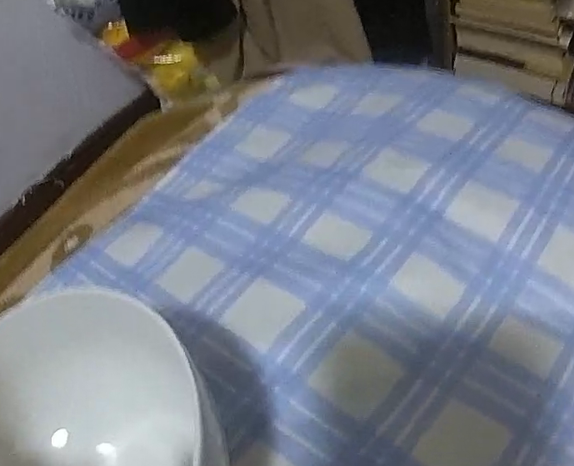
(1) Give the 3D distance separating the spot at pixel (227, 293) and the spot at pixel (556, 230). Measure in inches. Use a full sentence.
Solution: The Euclidean distance from the spot at pixel (227, 293) to the spot at pixel (556, 230) measures 6.3 inches.
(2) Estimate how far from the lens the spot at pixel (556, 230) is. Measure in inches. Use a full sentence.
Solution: The spot at pixel (556, 230) is at a depth of 8.8 inches.
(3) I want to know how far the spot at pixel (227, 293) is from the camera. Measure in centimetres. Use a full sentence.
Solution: The spot at pixel (227, 293) is at a depth of 23.2 centimetres.
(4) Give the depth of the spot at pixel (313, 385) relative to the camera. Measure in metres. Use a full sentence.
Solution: The range from the camera to the spot at pixel (313, 385) is 0.192 metres.
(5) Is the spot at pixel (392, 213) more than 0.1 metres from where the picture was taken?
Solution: yes
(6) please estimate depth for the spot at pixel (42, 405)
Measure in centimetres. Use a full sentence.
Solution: In camera coordinates, the spot at pixel (42, 405) has a depth of 18.2 centimetres.
